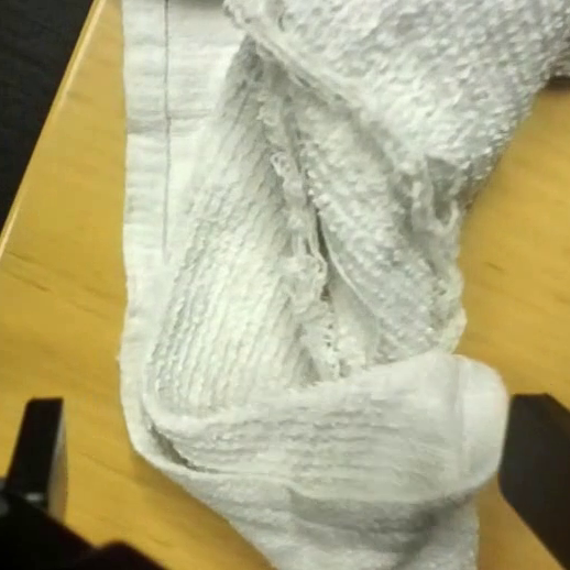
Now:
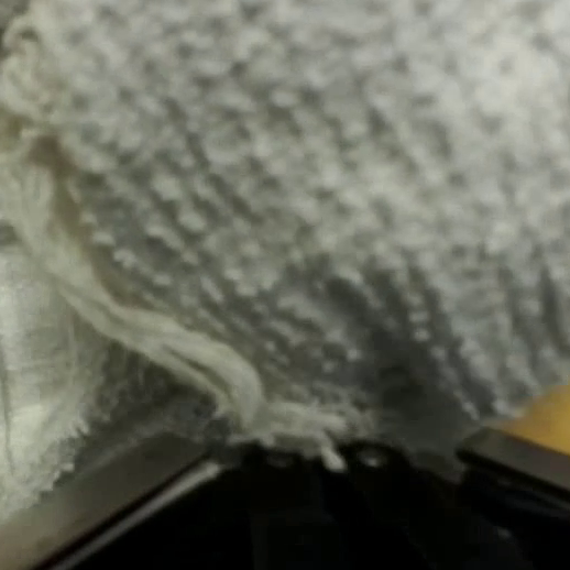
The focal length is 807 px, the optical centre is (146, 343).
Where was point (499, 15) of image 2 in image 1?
out of view
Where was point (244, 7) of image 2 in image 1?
out of view
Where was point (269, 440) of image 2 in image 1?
moved
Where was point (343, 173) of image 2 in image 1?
out of view
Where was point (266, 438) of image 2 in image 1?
moved
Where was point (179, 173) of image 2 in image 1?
out of view
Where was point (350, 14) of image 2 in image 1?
out of view
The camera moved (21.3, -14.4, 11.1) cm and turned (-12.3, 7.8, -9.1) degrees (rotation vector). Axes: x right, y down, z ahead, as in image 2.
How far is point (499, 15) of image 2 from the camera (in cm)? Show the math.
Same point in image 1: out of view, so can't triangulate
Depth ≈ 10.7 cm
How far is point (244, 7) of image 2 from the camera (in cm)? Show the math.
Same point in image 1: out of view, so can't triangulate
Depth ≈ 10.6 cm
